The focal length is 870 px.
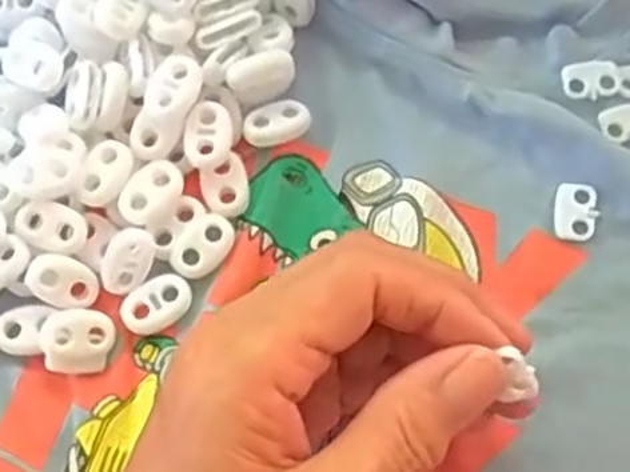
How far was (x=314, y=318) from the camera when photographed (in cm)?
20.7

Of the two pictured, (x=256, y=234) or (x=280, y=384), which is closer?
(x=280, y=384)

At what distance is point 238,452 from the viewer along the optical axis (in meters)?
0.198

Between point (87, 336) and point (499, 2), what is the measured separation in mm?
175

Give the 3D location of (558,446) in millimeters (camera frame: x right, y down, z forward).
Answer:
(73, 63, 265)

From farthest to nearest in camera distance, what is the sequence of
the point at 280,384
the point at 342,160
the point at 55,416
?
the point at 342,160 → the point at 55,416 → the point at 280,384

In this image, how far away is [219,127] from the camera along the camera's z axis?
0.279m

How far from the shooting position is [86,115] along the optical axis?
0.275m

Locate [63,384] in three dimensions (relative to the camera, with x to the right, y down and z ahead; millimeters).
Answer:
(-77, 46, 266)

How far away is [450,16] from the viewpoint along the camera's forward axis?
11.71 inches

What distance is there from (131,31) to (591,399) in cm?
18.4

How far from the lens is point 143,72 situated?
27.7 centimetres

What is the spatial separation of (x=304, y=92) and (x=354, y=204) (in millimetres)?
43

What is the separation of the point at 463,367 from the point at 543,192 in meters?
0.095

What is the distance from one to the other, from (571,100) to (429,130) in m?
0.049

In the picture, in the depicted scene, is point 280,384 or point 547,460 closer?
point 280,384

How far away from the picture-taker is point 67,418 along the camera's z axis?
26.4 cm

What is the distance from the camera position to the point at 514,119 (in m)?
0.290

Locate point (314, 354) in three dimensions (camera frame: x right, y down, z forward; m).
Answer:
(0.000, 0.028, 0.208)

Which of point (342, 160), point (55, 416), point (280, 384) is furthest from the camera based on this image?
point (342, 160)

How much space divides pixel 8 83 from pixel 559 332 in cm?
19.3

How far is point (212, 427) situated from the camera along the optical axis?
20.0 cm

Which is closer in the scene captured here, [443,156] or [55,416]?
[55,416]
